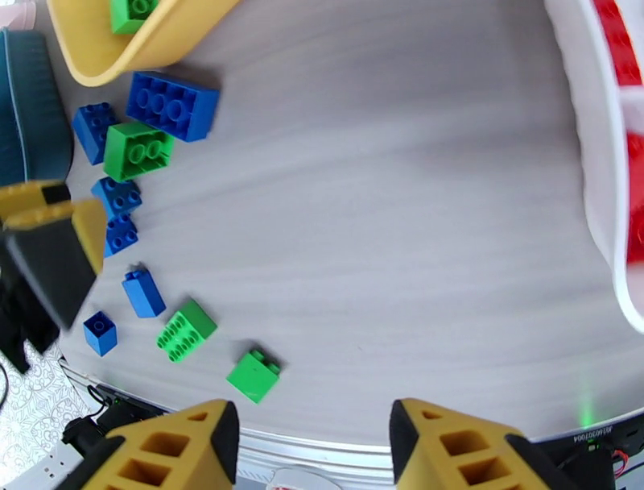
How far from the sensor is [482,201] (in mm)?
156

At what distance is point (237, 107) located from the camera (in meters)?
0.18

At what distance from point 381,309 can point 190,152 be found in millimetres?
158

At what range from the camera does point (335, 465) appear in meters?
0.29

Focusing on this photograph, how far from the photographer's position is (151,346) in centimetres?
31.8

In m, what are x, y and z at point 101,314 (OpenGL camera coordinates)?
(-0.263, -0.079, -0.338)

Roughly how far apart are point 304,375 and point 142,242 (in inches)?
6.71

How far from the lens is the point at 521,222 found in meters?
0.15

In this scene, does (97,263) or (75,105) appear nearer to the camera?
(97,263)

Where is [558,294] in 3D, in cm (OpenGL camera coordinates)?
(13.7, -2.6, -15.6)

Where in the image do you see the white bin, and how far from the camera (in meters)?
[592, 153], 0.120 meters

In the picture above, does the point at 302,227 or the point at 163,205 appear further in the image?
the point at 163,205

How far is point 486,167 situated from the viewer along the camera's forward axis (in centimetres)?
14.9

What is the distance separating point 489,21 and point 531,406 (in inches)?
9.70

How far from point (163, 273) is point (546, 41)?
31.1 cm

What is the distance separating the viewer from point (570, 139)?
12.5 centimetres

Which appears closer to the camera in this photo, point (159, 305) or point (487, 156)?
point (487, 156)

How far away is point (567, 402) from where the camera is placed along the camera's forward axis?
0.576ft
